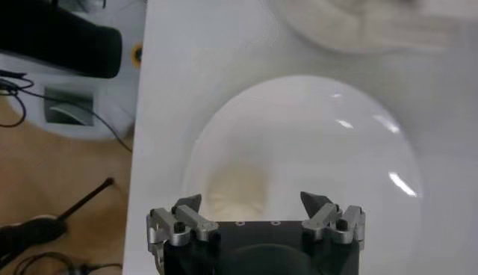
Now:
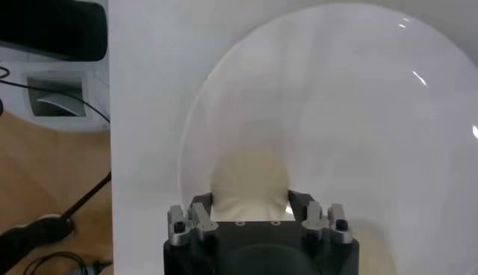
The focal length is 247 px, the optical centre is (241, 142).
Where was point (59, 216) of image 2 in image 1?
[55, 217]
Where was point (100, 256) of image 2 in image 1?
[88, 260]
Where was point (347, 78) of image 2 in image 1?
[311, 122]
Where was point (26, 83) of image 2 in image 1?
[43, 93]
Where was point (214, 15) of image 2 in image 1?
[219, 70]
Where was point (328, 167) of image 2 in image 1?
[295, 186]
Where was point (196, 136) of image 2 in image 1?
[199, 156]
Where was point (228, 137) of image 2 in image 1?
[222, 159]
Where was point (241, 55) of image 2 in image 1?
[236, 102]
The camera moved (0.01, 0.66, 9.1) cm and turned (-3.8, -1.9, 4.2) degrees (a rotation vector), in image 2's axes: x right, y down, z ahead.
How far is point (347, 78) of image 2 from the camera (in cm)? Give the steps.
In image 1: (311, 122)
Lens distortion: small
Without the rotation = (311, 122) rotated by (3.8, 1.9, -4.2) degrees = (318, 100)
Shift in x = 318 - 347 = -29 px
Pixels from centre = 318 - 241 = 77 px
Depth = (focal length * move right - pixels from centre * move ahead) / shift = (247 * 0.01 - 77 * 9.1) / (-29) = (2.47 - 700.7) / (-29) = -698.23 / (-29) = 24.1 cm
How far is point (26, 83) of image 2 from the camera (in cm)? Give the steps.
In image 1: (43, 93)
Lens distortion: small
Without the rotation = (43, 93) rotated by (3.8, 1.9, -4.2) degrees = (50, 92)
Shift in x = 50 - 26 = 24 px
Pixels from centre = 50 - 241 = -191 px
Depth = (focal length * move right - pixels from centre * move ahead) / shift = (247 * 0.01 - (-191) * 9.1) / 24 = (2.47 - (-1738.1)) / 24 = 1740.57 / 24 = 72.5 cm
